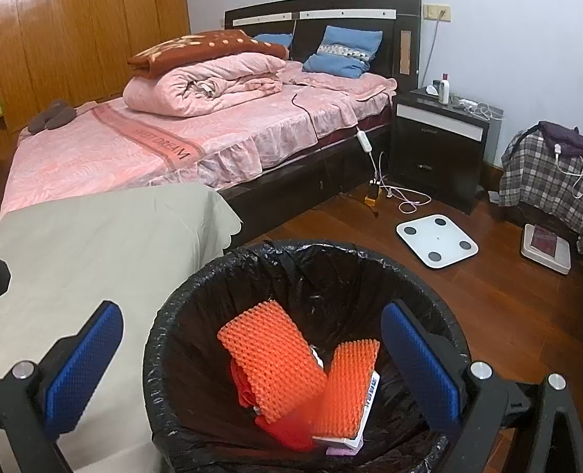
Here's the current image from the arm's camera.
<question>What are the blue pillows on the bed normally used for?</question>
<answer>Resting your head on.</answer>
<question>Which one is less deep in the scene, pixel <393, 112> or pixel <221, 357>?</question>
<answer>That's pixel <221, 357>.</answer>
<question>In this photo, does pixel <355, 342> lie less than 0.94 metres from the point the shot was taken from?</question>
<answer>yes</answer>
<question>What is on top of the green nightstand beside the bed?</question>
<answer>The nightstand is black, with a bottle and cables on it.</answer>
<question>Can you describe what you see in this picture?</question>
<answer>Your gripper is over a bin with a black liner holding orange textured items and other things, in a bedroom with a pink-covered bed, a cloth-covered surface, a dark nightstand and a wooden floor.</answer>
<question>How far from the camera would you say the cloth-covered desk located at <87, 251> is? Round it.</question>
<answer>The cloth-covered desk located at <87, 251> sits about 0.5 metres away.</answer>
